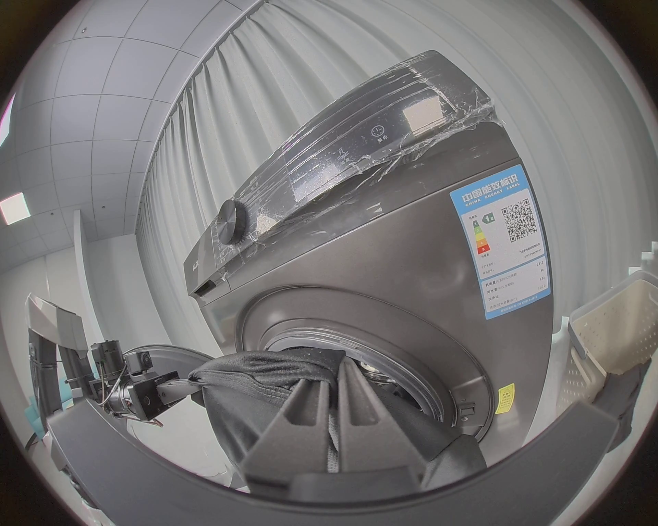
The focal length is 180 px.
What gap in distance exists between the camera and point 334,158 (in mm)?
139

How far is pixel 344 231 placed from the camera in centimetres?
15.6

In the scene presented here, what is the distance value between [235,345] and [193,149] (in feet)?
5.103

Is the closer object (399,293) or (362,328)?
(399,293)

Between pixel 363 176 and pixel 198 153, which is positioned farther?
pixel 198 153

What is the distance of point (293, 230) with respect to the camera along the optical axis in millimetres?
177

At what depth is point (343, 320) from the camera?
7.67 inches

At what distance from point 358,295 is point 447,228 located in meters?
0.099

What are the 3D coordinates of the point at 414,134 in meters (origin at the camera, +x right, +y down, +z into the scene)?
(0.062, -0.093, 0.104)

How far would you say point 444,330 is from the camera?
0.137 metres

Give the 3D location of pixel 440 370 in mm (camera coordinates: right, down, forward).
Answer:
(118, 115, 153)

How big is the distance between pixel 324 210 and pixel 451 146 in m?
0.116

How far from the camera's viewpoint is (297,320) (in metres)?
0.230

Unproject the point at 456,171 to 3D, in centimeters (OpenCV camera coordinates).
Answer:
(9.4, -6.8, 10.5)

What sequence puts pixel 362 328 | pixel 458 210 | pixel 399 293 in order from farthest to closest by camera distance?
1. pixel 362 328
2. pixel 399 293
3. pixel 458 210

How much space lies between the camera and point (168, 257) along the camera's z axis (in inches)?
64.12

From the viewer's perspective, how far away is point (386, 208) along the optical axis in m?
0.135

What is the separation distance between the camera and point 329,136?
0.460 feet

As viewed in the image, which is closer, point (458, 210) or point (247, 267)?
point (458, 210)

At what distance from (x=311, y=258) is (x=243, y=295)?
143 mm

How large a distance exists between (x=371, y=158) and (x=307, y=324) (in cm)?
19.7

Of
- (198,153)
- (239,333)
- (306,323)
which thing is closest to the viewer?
(306,323)

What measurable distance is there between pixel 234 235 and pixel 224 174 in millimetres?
1035
